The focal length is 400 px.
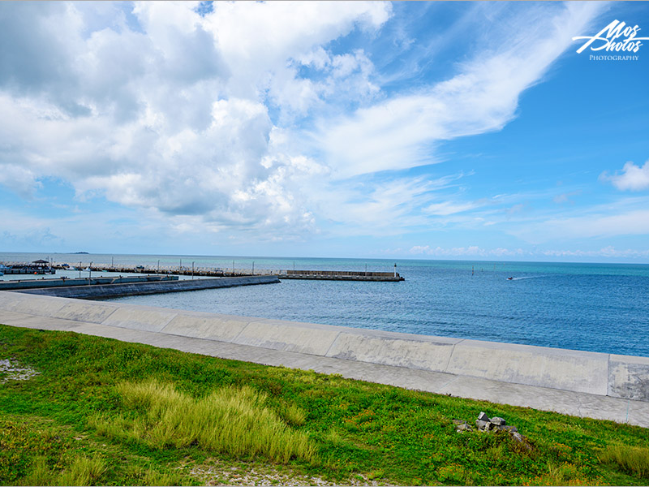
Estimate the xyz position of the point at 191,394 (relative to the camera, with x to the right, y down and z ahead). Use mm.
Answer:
(-2761, 3136, 8126)

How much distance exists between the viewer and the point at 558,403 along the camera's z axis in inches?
363

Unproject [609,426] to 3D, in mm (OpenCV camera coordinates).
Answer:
(5454, 3517, 7811)

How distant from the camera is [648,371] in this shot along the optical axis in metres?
10.1

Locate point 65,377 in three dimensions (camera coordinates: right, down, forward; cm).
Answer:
(-624, 324, 936)

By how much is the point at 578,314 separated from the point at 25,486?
52465mm

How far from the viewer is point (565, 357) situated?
11073mm

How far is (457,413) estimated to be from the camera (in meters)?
7.67

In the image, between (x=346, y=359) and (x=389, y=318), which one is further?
(x=389, y=318)

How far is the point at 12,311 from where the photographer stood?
20.8m

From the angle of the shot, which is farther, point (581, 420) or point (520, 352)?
point (520, 352)

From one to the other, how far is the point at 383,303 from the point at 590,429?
44.9 m

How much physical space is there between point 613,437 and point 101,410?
9365 mm

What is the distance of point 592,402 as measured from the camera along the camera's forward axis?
30.7 feet

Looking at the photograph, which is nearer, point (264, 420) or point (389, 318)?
point (264, 420)

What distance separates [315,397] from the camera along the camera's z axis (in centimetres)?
852

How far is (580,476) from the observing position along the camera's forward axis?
5.58 m

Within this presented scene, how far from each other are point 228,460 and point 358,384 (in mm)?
4653

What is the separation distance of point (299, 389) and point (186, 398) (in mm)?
2544

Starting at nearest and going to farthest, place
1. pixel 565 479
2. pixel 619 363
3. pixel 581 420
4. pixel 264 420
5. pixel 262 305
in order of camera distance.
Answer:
pixel 565 479, pixel 264 420, pixel 581 420, pixel 619 363, pixel 262 305

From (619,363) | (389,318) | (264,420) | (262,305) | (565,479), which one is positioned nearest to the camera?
(565,479)

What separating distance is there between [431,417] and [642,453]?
3078mm

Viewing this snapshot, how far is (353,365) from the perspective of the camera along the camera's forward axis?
39.4ft
